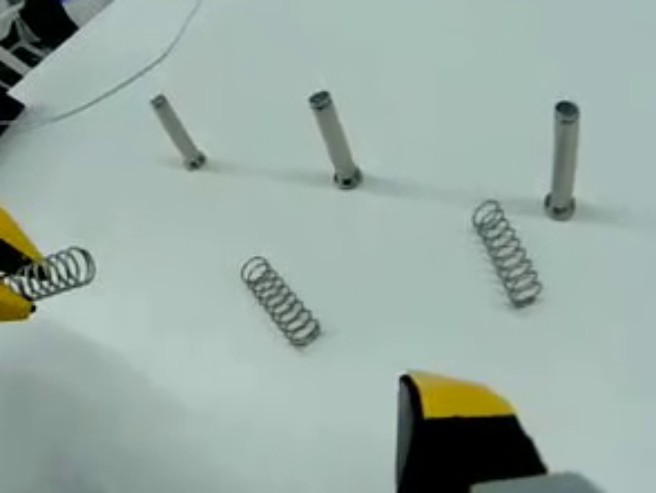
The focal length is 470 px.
The offset in depth of the surface at (21, 59) relative to the surface at (210, 422) is 1611 millimeters.
Relative to the camera, the surface at (237, 458) sits at a depth of 181 millimeters.
Along the camera's viewing axis, the surface at (338, 337) is 208 millimeters out.
The depth of the surface at (409, 170) is 259 millimeters.
The distance from the camera to the surface at (166, 32) is 535 millimeters.
The real-world distance between the surface at (427, 110) and the surface at (338, 337) is approximately 157 millimeters.
Seen from the camera, the surface at (427, 110) lies at a depth of 286 millimeters.
